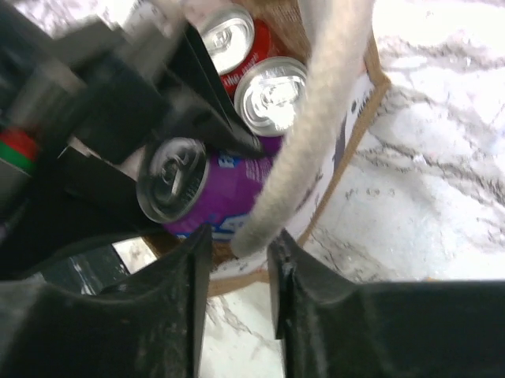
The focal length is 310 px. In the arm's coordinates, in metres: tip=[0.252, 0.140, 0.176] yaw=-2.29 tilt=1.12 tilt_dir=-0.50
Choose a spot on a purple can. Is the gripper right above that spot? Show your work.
Purple can: at (190, 187)
Going straight down, the gripper lands at: (315, 238)
Offset right in the image ≈ -0.023 m
Offset up in the image ≈ 0.020 m
Image right, in the arm's axes = (cos(yaw), sin(yaw)) = (cos(-2.29), sin(-2.29)) = (-0.659, -0.752)
Image up, in the arm's axes = (-sin(yaw), cos(yaw)) = (0.752, -0.659)
Move = offset right × image right + offset up × image up = -0.023 × (-0.659, -0.752) + 0.020 × (0.752, -0.659) = (0.030, 0.004) m
New position = tip + move = (0.252, 0.140) + (0.030, 0.004) = (0.282, 0.144) m
Length of the move = √(0.030² + 0.004²) = 0.030 m
Lined up (within 0.02 m)? 0.030 ≥ 0.02, so no
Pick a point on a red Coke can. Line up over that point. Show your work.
Red Coke can: at (239, 41)
Going straight down, the gripper lands at: (315, 238)
Offset right in the image ≈ -0.021 m
Offset up in the image ≈ 0.136 m
Image right, in the arm's axes = (cos(yaw), sin(yaw)) = (cos(-2.29), sin(-2.29)) = (-0.659, -0.752)
Image up, in the arm's axes = (-sin(yaw), cos(yaw)) = (0.752, -0.659)
Move = offset right × image right + offset up × image up = -0.021 × (-0.659, -0.752) + 0.136 × (0.752, -0.659) = (0.116, -0.074) m
New position = tip + move = (0.252, 0.140) + (0.116, -0.074) = (0.368, 0.066) m
Length of the move = √(0.116² + (-0.074)²) = 0.138 m
Lined up before the move (within 0.02 m)? 0.138 ≥ 0.02, so no
